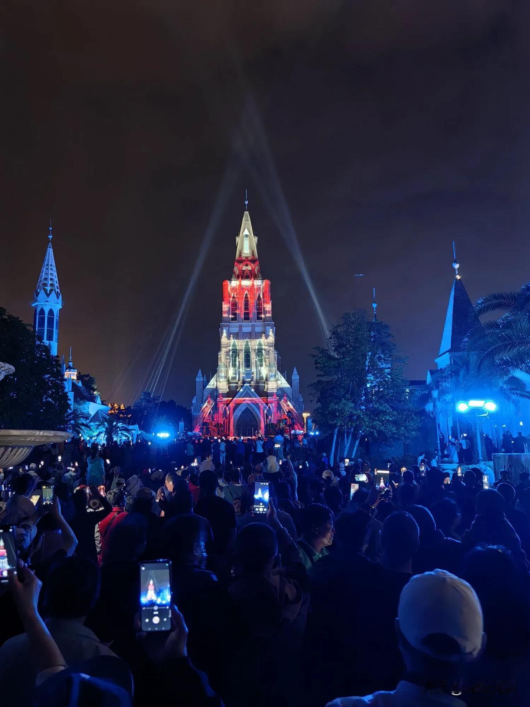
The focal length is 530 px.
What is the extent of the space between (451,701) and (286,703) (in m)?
1.56

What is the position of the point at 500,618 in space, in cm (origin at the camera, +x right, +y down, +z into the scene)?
(140, 157, 316)

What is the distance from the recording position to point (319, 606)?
12.6 ft

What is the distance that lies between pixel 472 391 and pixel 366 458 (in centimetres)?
727

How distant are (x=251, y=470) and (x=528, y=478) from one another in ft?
23.2

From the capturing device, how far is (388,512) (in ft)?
25.3

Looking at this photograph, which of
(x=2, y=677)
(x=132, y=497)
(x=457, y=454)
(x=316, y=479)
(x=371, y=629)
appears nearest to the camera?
(x=2, y=677)

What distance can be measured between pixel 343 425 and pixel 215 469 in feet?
57.9

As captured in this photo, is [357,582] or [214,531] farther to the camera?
[214,531]

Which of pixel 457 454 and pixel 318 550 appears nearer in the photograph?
pixel 318 550

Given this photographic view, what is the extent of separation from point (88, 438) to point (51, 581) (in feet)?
171

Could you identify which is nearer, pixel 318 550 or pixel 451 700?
pixel 451 700

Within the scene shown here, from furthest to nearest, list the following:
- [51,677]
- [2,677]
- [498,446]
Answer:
[498,446] > [2,677] > [51,677]

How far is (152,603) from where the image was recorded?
242 centimetres

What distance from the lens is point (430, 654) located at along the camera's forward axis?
2143mm

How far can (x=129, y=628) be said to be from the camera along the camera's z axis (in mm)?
3598

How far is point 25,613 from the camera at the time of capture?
2.41 meters

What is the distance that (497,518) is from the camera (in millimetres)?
5746

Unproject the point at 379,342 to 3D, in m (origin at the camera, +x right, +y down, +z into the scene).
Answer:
(7.20, -0.71, 33.34)

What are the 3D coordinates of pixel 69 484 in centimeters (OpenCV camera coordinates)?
(-407, 272, 1109)

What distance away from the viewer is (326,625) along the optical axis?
3.78 m

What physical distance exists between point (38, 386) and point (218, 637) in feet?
121

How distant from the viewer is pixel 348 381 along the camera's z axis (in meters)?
32.8
